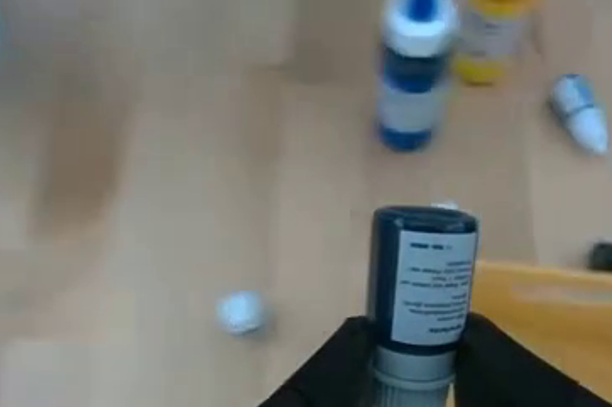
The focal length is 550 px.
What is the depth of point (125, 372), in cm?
27.8
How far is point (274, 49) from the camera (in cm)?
34.2
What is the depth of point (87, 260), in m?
0.30
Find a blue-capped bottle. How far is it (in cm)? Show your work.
Position in the image: (420, 9)
Opposite edges: (383, 53), (450, 58)
Size in the image = √((450 - 383)² + (58 - 53)²) = 67 px
Actual size ≈ 3.1 cm
Depth = focal length · actual size / size in the image = 550 · 3.1 / 67 = 25.4 cm
